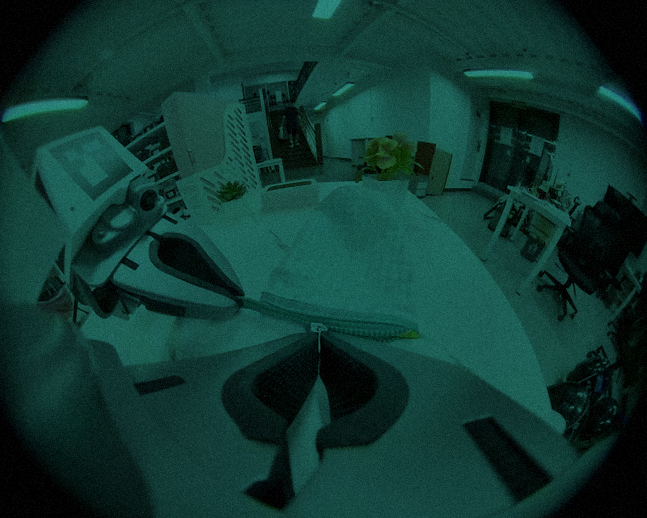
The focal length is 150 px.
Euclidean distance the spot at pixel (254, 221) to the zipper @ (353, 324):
29 centimeters.
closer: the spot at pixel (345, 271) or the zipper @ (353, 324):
The zipper @ (353, 324).
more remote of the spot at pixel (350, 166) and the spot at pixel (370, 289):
The spot at pixel (350, 166).
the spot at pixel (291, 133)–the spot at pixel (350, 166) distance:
214 centimeters.
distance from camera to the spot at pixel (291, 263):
15 centimeters.
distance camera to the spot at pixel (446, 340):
10 centimeters.
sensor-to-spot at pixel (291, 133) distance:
386 centimeters.
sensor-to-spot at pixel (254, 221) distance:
31 centimeters.
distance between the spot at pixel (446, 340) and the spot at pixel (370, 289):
8 centimeters.
